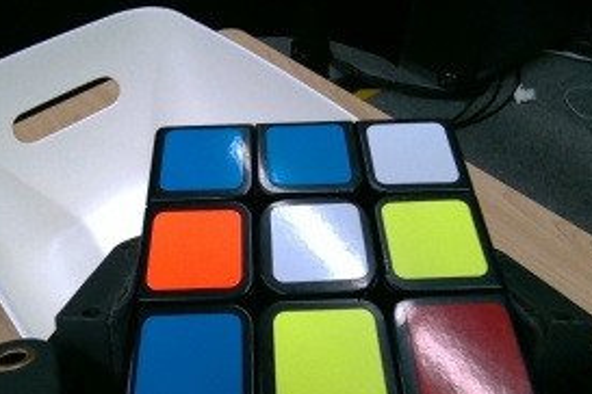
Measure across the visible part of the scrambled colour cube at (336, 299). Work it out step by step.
Actual size ≈ 5.9 cm
Edge pixels: (133, 307), (505, 293)
Size in pixels = √((505 - 133)² + (307 - 293)²) = 372 px
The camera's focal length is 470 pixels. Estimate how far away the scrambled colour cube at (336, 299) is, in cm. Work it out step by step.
Distance = focal length × actual size / size in pixels = 470 × 5.9 / 372 = 7.5 cm
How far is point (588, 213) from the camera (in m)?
1.167
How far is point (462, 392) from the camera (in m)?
0.067
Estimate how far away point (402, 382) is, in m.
0.068
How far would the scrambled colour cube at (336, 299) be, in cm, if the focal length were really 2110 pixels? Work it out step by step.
Distance = focal length × actual size / size in pixels = 2110 × 5.9 / 372 = 33.5 cm
